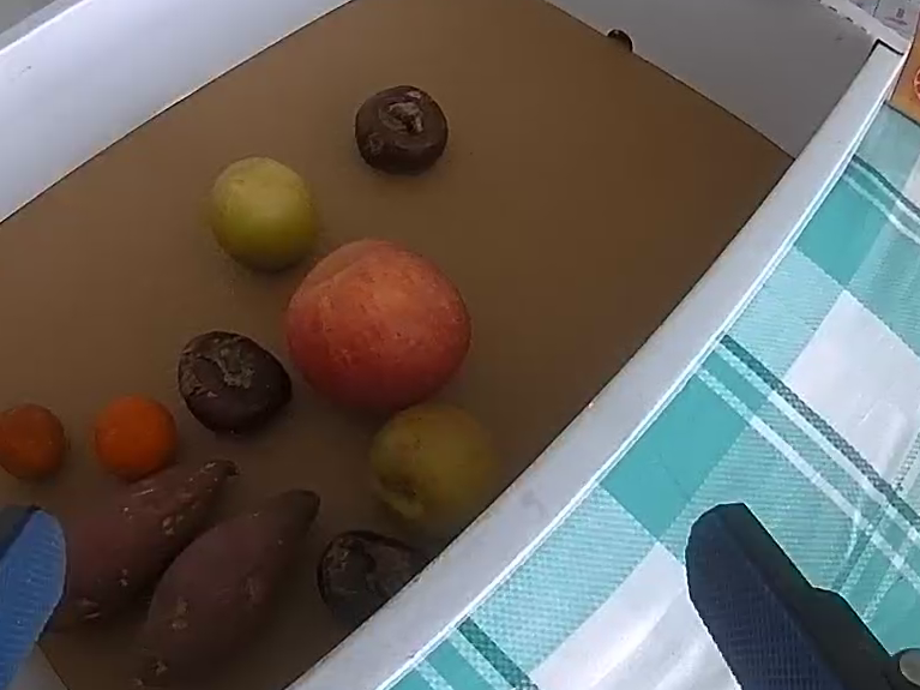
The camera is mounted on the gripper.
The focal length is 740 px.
1. Which way should the gripper drift, left or right, to steer clear of the round green fruit near <263, 211>?
A: left
B: right
B: right
2. After mirroring the image top-to-bottom, which would appear higher, the apple or the round green fruit near <263, 211>?
A: the round green fruit
B: the apple
B: the apple
